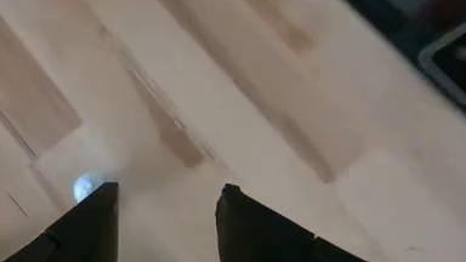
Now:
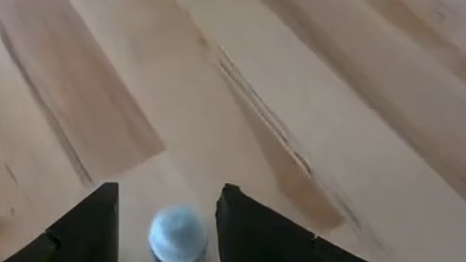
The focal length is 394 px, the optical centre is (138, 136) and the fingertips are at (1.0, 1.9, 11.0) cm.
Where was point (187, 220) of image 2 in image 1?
[104, 175]
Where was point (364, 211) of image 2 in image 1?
[218, 151]
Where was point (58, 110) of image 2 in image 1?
out of view
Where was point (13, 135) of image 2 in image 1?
out of view
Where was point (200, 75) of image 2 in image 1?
[104, 61]
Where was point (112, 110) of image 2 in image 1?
[40, 98]
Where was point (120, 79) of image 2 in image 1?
[43, 71]
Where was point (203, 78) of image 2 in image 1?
[106, 63]
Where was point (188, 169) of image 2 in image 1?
[101, 136]
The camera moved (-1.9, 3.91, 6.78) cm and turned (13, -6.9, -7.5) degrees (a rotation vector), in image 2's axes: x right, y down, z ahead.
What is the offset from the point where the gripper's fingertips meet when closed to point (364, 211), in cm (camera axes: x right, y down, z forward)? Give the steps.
Match in image 1: (218, 151)
Lens distortion: small
Without the rotation = (218, 151) rotated by (-13, 6.9, 7.5) degrees = (264, 259)
Disparity in x = 264 - 364 = -100 px
Pixels from centre = 264 - 138 = 126 px
Depth = (focal length · move right - pixels from centre · move ahead) / disparity = (394 · (-1.9) - 126 · 6.78) / (-100) = (-748.6 - 854.28) / (-100) = -1602.88 / (-100) = 16.0 cm
Right of the camera = (x - centre x) · depth / focal length = (364 - 138) · 16.0 / 394 = 9.2 cm
Down from the camera = (y - centre y) · depth / focal length = (211 - 136) · 16.0 / 394 = 3.0 cm
From the fingertips = (right, down, depth) - fingertips = (9.2, 3.0, 16.0) - (1.0, 1.9, 11.0) = (8.2, 1.1, 5.0) cm
Would closing now pinch that exact spot? no
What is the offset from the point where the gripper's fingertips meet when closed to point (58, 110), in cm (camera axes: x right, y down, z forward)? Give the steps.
Match in image 1: out of view, so can't triangulate
Depth by eye ≈ 19.1 cm
Right of the camera = (x - centre x) · depth / focal length = (58 - 138) · 19.1 / 394 = -3.9 cm
Down from the camera = (y - centre y) · depth / focal length = (110 - 136) · 19.1 / 394 = -1.3 cm
From the fingertips = (right, down, depth) - fingertips = (-3.9, -1.3, 19.1) - (1.0, 1.9, 11.0) = (-4.9, -3.2, 8.1) cm
Would closing now pinch that exact spot? no
